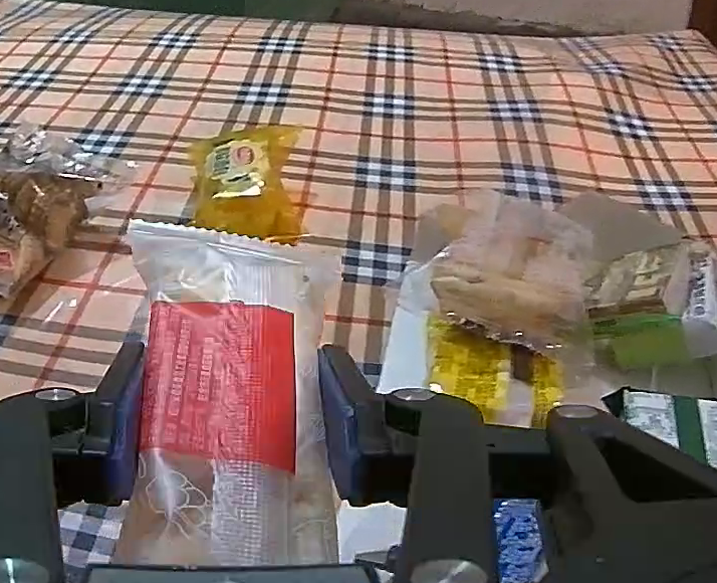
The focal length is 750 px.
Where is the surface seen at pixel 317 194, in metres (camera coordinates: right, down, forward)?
(-0.025, -0.060, 0.456)

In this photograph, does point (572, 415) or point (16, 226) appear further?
point (16, 226)

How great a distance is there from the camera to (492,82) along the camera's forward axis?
0.597 m

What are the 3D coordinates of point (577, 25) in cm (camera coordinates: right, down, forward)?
(54.0, -60.9, 164.5)

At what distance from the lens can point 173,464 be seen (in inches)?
4.71

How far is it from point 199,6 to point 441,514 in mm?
913

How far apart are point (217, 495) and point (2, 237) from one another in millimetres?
286

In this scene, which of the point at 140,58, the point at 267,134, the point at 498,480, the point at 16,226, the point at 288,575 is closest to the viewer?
the point at 288,575

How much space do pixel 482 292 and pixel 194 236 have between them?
0.609 ft

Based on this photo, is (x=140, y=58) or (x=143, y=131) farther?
(x=140, y=58)

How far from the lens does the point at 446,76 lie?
603 millimetres

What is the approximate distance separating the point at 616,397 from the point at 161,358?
233 mm

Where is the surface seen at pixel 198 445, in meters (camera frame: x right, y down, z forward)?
(-0.026, 0.026, 0.122)

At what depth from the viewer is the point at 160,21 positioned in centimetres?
67.7

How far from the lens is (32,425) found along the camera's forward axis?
8.5 centimetres

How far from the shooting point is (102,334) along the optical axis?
0.343 metres

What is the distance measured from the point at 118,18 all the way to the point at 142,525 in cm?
67.9

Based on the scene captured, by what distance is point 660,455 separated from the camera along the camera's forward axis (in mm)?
84

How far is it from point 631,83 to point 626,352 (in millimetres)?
373

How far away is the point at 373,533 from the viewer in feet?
0.887

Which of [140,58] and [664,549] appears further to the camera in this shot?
[140,58]

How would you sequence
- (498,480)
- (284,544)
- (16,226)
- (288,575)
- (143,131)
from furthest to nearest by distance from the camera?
(143,131) > (16,226) > (284,544) > (498,480) > (288,575)

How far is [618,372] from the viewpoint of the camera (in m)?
0.327
